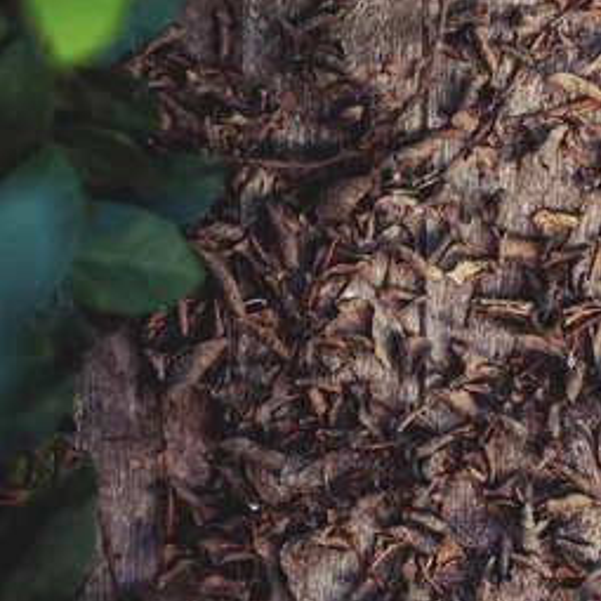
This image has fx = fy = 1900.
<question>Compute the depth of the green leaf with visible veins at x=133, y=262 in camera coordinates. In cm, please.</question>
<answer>57</answer>
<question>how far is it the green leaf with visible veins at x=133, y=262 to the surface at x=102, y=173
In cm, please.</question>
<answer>3</answer>
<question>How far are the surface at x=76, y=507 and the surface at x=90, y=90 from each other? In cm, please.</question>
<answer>13</answer>
